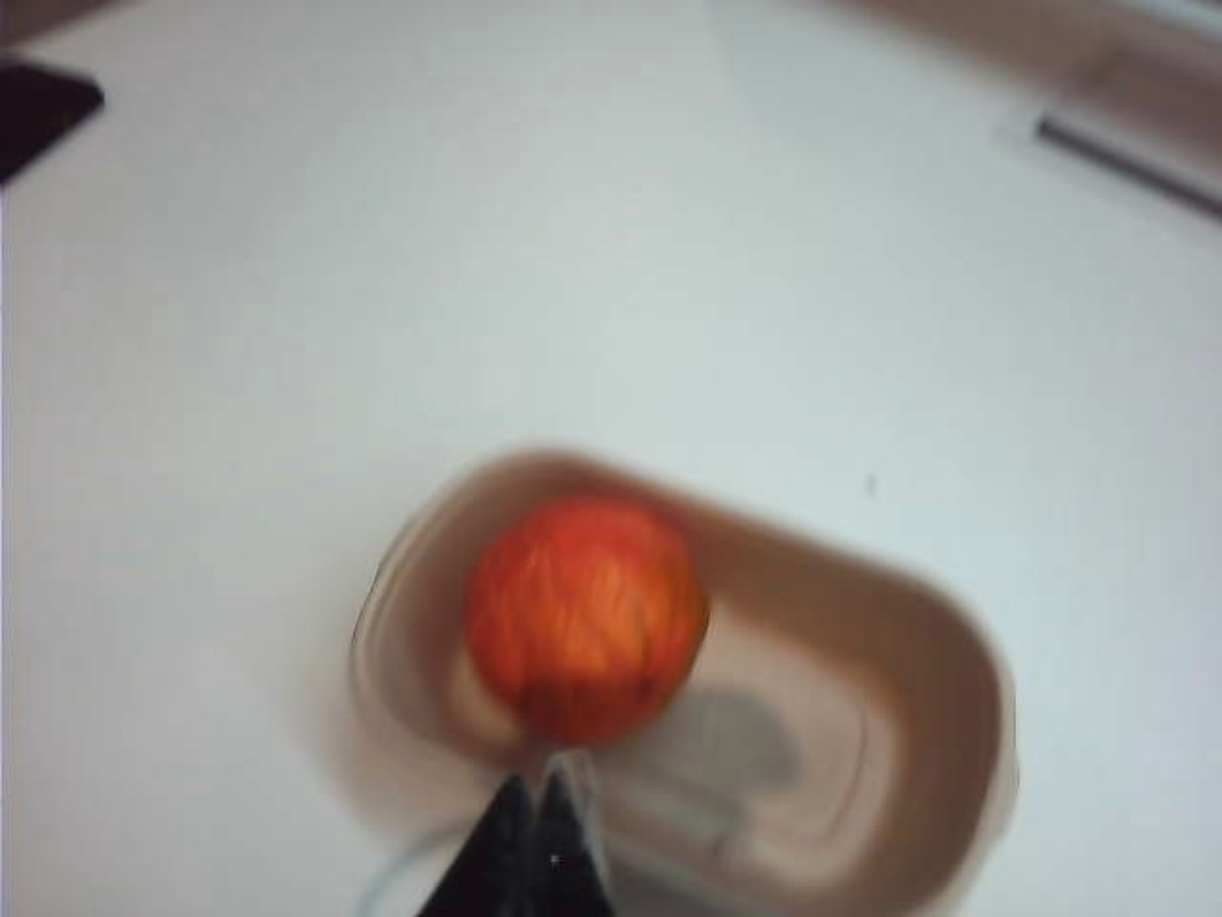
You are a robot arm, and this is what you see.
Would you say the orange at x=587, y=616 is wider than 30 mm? yes
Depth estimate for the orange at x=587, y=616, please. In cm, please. about 23.9 cm
